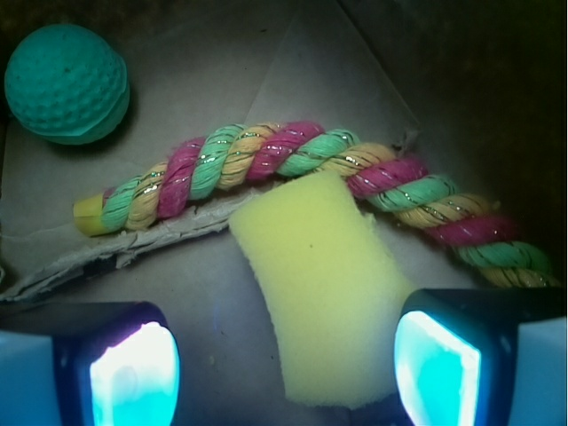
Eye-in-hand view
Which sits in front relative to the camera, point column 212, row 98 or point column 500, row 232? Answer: point column 500, row 232
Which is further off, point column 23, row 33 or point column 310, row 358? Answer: point column 23, row 33
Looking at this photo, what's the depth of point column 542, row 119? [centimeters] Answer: 7.5
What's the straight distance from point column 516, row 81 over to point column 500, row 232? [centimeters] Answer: 4.5
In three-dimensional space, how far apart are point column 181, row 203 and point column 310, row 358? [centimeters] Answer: 5.6
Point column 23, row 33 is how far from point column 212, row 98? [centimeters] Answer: 8.6
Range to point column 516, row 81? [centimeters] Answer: 7.8
